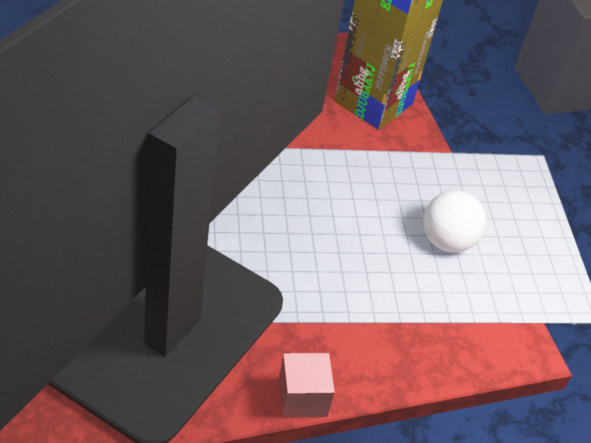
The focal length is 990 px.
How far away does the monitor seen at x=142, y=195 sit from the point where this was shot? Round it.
Around 77 cm.
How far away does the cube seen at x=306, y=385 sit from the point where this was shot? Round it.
Around 88 cm.
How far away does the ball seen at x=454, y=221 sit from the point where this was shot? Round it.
Around 102 cm.
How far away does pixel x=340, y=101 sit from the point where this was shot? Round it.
Around 120 cm.
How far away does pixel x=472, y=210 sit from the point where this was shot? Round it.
Around 102 cm.
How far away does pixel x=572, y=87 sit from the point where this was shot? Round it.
Around 244 cm.
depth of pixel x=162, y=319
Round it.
Around 88 cm.
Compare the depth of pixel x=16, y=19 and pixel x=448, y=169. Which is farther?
Pixel x=16, y=19.
